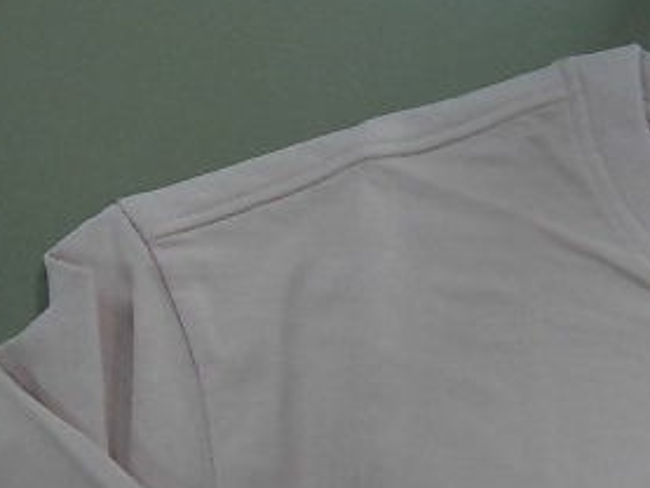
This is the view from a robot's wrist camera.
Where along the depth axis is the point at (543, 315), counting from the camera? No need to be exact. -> 11 in
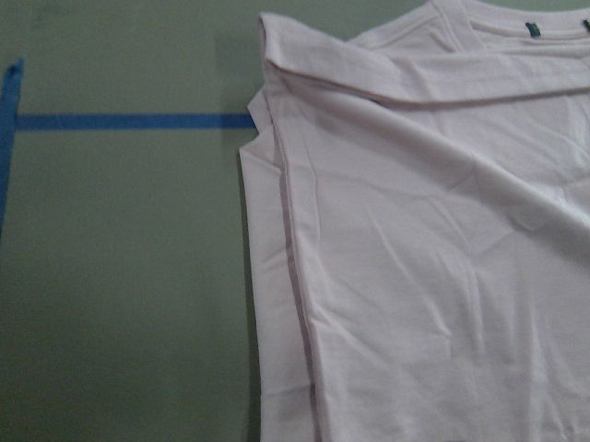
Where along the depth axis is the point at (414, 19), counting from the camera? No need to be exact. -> 11 in
